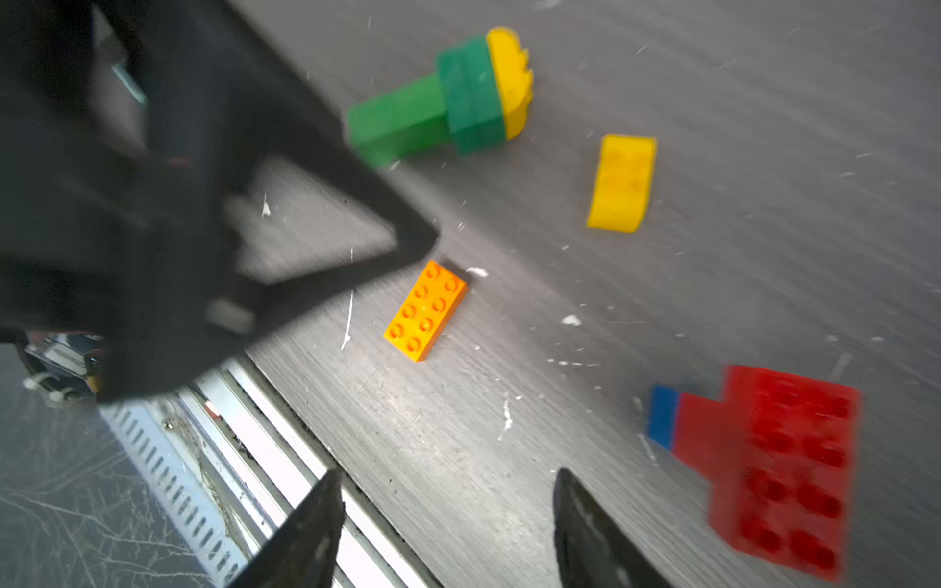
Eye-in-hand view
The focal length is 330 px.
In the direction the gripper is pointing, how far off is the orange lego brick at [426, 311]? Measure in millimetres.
137 mm
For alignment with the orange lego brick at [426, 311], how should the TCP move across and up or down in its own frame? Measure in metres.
0.021 m left, then 0.023 m down
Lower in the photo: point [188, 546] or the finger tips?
point [188, 546]
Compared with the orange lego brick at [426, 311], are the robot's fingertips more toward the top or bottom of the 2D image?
bottom
